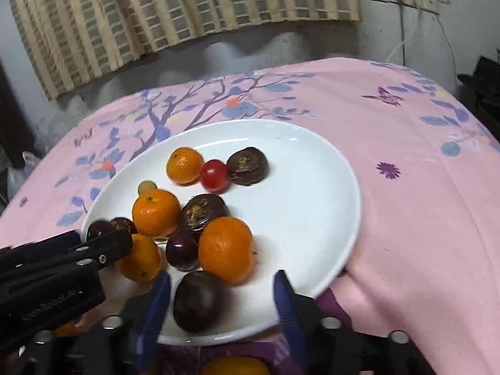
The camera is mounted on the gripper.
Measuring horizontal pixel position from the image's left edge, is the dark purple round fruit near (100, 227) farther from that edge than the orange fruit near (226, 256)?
No.
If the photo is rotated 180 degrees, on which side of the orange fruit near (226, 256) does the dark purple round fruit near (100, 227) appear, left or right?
Right.
